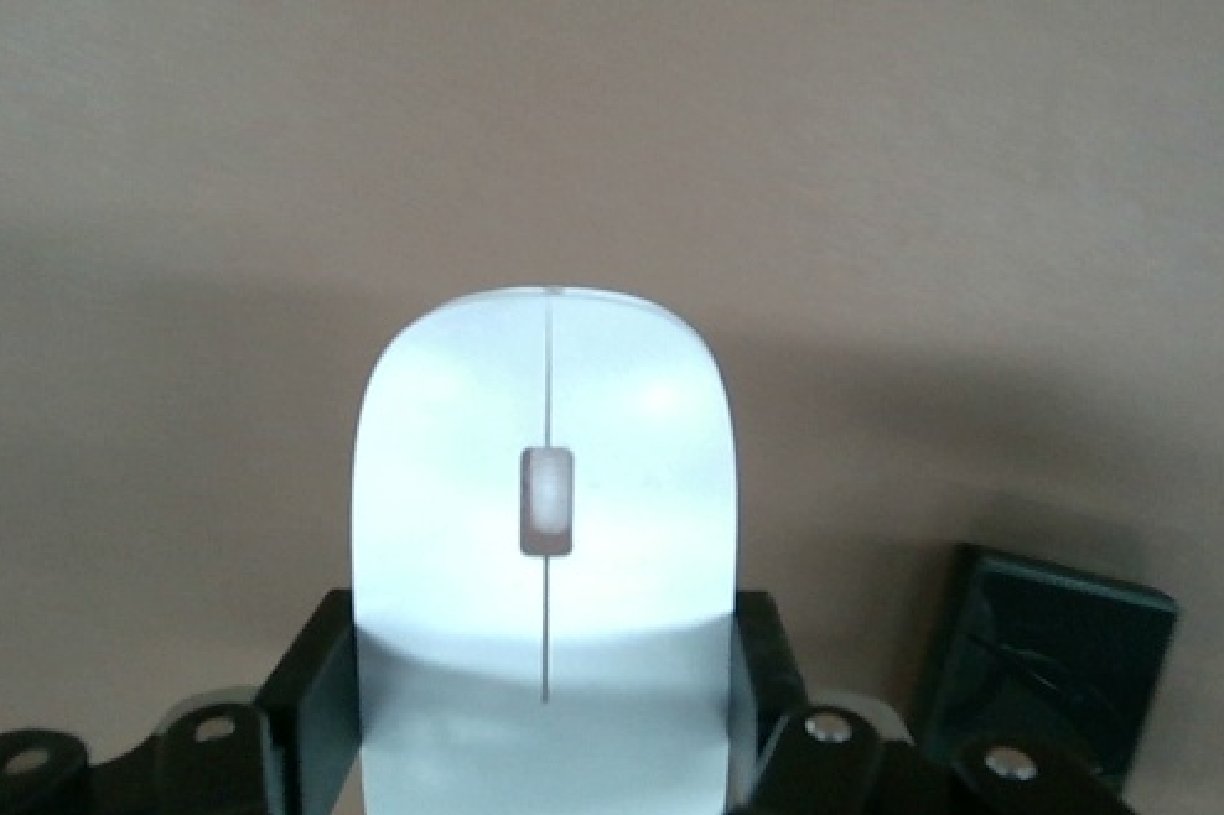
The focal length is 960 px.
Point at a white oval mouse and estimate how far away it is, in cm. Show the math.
Location: (546, 459)
Endpoints: (355, 589), (732, 589)
Span in pixels = 732 - 355 = 377 px
Actual span ≈ 5.4 cm
Depth = focal length · actual span / span in pixels = 960 · 5.4 / 377 = 13.8 cm
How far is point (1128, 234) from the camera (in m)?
0.307
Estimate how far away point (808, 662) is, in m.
0.314
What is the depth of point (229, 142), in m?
0.288
